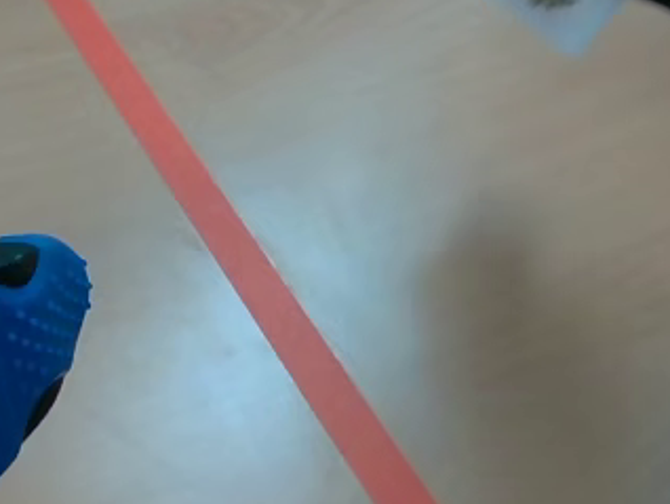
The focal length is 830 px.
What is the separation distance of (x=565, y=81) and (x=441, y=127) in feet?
0.268

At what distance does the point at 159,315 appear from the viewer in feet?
1.060

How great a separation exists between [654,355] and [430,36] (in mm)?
201

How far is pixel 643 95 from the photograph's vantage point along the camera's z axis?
0.432 meters

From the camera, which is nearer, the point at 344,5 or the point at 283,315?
the point at 283,315

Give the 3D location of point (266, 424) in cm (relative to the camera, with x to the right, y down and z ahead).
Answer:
(-2.5, 6.3, 30.3)

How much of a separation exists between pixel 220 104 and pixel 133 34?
0.062 m

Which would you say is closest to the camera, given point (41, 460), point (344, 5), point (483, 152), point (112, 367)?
point (41, 460)

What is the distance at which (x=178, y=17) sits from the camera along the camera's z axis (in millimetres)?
420

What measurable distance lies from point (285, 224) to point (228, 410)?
0.288ft

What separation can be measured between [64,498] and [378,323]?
132mm

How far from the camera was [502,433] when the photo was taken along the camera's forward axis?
0.313 meters

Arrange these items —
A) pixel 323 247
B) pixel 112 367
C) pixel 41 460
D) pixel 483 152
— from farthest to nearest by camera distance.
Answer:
pixel 483 152 > pixel 323 247 > pixel 112 367 > pixel 41 460

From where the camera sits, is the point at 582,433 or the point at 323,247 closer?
the point at 582,433

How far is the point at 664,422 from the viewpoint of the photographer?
1.062ft

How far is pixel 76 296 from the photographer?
0.359ft

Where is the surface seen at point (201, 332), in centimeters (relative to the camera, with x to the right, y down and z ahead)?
(-5.1, 3.1, 32.1)

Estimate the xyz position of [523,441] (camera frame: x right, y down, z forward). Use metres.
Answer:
(0.071, 0.071, 0.312)

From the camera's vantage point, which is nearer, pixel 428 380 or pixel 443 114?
pixel 428 380

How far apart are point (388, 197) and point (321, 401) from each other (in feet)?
0.342

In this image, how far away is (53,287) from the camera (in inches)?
4.04

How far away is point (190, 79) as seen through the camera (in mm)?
396

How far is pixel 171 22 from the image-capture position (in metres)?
0.417
